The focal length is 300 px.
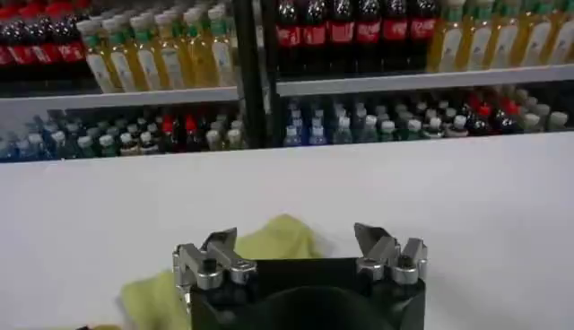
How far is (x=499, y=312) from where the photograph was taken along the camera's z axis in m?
0.20

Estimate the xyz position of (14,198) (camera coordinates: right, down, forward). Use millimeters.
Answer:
(-316, 32, 337)

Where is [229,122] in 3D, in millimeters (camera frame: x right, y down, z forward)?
(-214, -168, 1035)

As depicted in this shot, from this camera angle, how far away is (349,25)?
0.78 meters

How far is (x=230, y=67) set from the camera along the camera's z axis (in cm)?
83.4

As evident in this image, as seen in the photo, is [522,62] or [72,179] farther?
[522,62]

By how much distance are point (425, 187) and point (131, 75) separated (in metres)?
0.86

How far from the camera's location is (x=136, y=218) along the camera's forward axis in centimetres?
29.7

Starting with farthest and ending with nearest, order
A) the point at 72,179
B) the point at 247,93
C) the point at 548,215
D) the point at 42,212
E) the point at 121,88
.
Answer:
the point at 121,88 → the point at 247,93 → the point at 72,179 → the point at 42,212 → the point at 548,215

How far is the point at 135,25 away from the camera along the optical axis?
2.600 feet

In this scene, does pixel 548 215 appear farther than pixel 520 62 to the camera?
No

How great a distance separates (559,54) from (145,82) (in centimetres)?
115.4

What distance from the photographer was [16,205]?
1.067 feet

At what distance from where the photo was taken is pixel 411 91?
41.84 inches

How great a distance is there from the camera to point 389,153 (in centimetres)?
37.2

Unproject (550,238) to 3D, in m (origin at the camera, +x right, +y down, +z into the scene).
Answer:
(0.217, 0.057, 0.245)

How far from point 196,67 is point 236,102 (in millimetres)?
253

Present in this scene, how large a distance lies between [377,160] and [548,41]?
793 mm

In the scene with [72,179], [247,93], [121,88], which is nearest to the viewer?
[72,179]

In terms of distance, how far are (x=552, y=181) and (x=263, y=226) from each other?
30.3cm

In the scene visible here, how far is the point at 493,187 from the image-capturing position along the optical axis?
30.4 centimetres

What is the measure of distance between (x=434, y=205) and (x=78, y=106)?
993mm
